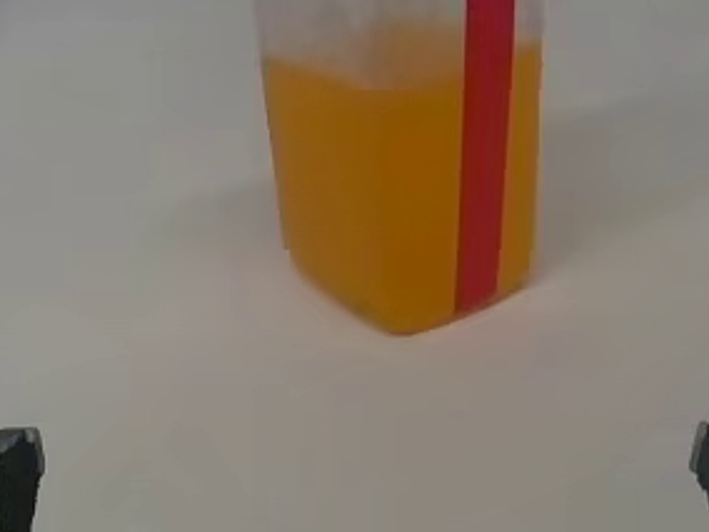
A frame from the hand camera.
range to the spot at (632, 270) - 234 mm.
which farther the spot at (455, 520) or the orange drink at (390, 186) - The orange drink at (390, 186).
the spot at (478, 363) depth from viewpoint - 207 mm.
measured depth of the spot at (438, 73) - 186 mm.
